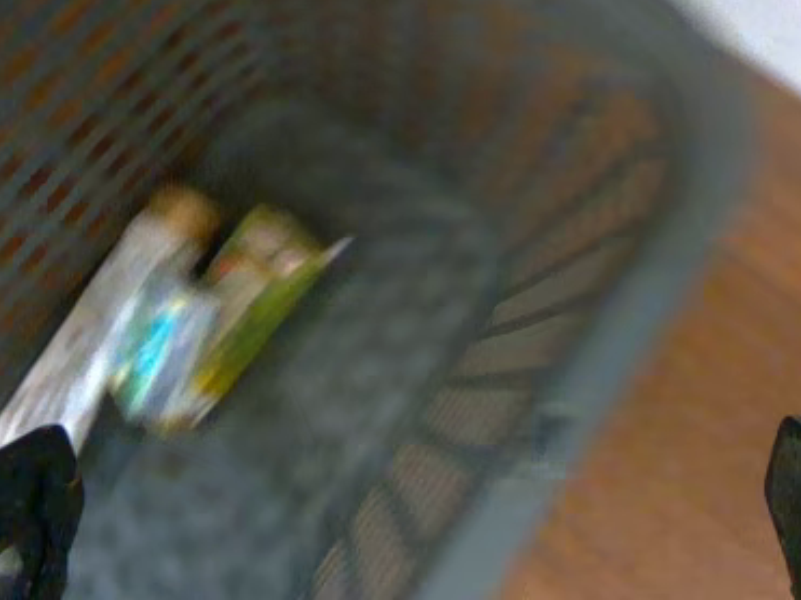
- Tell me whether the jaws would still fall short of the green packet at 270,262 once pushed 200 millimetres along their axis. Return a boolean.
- True
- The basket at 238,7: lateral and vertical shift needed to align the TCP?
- Left by 112 millimetres / up by 0 millimetres.
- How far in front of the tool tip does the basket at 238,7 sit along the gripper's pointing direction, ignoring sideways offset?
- Approx. 350 millimetres.
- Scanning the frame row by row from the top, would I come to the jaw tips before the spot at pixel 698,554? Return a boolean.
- True.
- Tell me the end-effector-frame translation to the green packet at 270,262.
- Left by 98 millimetres / down by 145 millimetres / forward by 305 millimetres.
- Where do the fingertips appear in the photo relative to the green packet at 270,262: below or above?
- Below.
